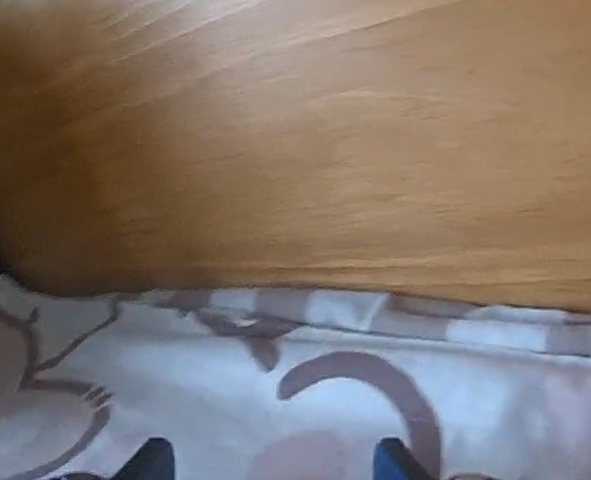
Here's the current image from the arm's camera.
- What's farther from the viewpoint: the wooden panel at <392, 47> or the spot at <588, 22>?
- the wooden panel at <392, 47>
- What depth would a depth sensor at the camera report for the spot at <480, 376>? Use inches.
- 8.0 in
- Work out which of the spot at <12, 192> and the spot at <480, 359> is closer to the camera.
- the spot at <480, 359>
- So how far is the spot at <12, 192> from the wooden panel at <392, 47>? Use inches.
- 14.5 in
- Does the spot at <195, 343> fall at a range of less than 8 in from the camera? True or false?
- false
